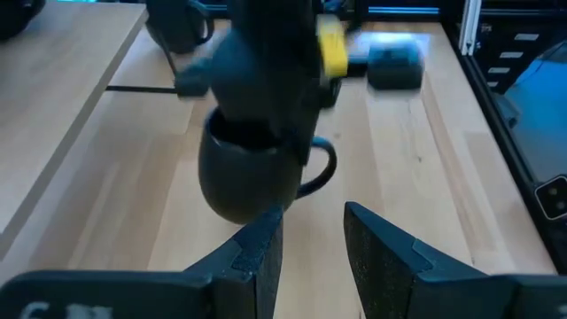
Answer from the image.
Could you estimate how far the black-inside mug at (252, 173) is from the camera? Report lengths in cm. No need to be exact.
24 cm
how far sideways is the black-inside mug at (252, 173) from the tool tip
Report lengths in cm. No need to be exact.
4 cm to the left
